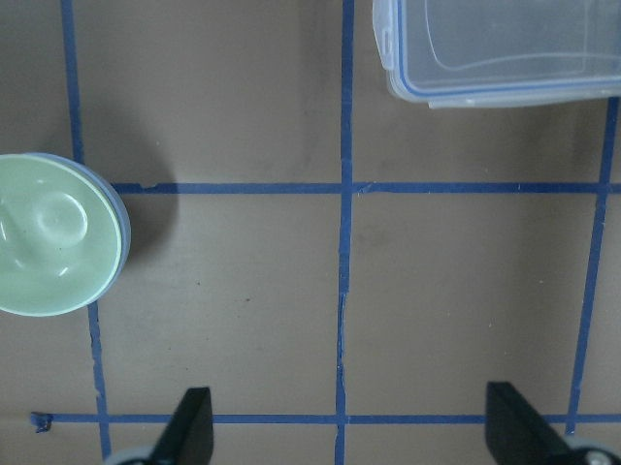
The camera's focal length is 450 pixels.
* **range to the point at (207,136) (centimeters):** 41.0
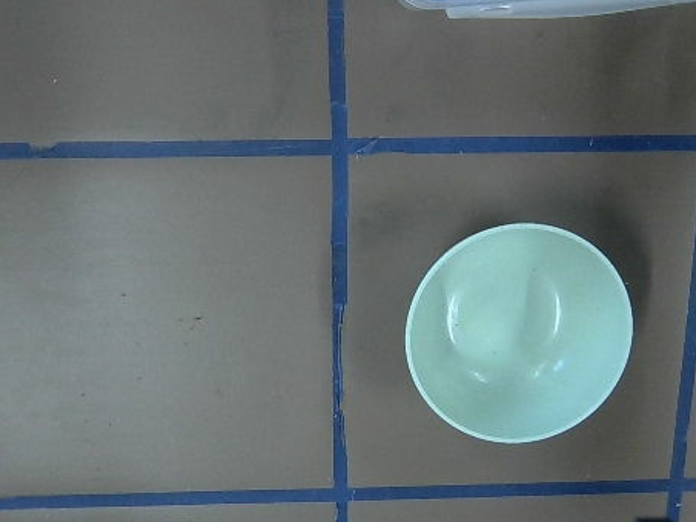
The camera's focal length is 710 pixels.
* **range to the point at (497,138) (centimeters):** 45.2
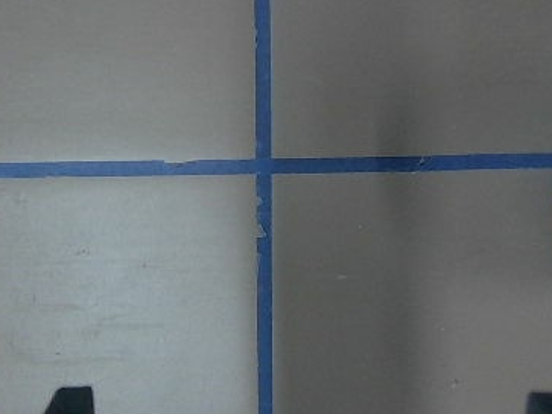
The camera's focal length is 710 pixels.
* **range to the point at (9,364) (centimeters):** 47.1
